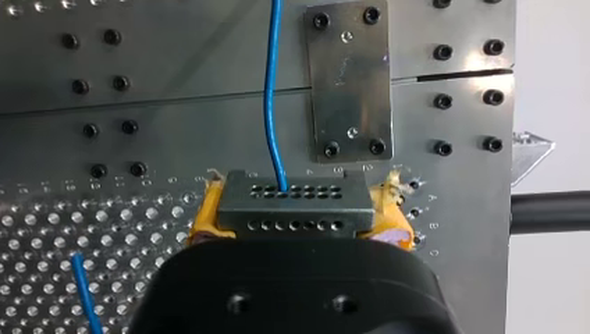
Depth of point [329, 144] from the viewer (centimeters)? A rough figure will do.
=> 28 centimeters.
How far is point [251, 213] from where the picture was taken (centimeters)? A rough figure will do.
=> 11 centimeters.
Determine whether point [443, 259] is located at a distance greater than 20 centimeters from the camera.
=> Yes.
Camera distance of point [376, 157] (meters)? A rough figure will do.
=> 0.28 meters.
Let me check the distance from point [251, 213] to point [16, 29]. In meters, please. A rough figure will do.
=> 0.28 meters.
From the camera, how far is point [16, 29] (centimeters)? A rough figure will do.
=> 29 centimeters.
